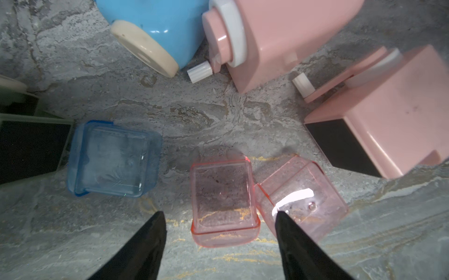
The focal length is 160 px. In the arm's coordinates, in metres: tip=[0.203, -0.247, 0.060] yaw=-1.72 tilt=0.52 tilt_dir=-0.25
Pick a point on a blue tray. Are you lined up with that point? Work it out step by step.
Blue tray: at (111, 157)
Spot straight below the gripper: (218, 193)
Error right in the picture ~ -0.081 m
Error up in the picture ~ 0.034 m
Picture right, in the arm's axes = (cos(yaw), sin(yaw)) = (cos(-1.72), sin(-1.72)) = (-0.149, -0.989)
Picture up, in the arm's axes = (-sin(yaw), cos(yaw)) = (0.989, -0.149)
Move = error right * picture right + error up * picture up = -0.081 * (-0.149, -0.989) + 0.034 * (0.989, -0.149) = (0.046, 0.075) m
Target = tip + move = (0.203, -0.247) + (0.046, 0.075) = (0.249, -0.172) m
Distance to move = sqrt(0.046**2 + 0.075**2) = 0.088 m
Lined up (within 0.02 m)? 0.088 >= 0.02, so no
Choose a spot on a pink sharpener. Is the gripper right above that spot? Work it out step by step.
Pink sharpener: at (379, 116)
Spot straight below the gripper: (218, 193)
Error right in the picture ~ 0.097 m
Error up in the picture ~ 0.059 m
Picture right, in the arm's axes = (cos(yaw), sin(yaw)) = (cos(-1.72), sin(-1.72)) = (-0.149, -0.989)
Picture up, in the arm's axes = (-sin(yaw), cos(yaw)) = (0.989, -0.149)
Move = error right * picture right + error up * picture up = 0.097 * (-0.149, -0.989) + 0.059 * (0.989, -0.149) = (0.044, -0.105) m
Target = tip + move = (0.203, -0.247) + (0.044, -0.105) = (0.247, -0.352) m
Distance to move = sqrt(0.044**2 + (-0.105)**2) = 0.114 m
Lined up (within 0.02 m)? 0.114 >= 0.02, so no
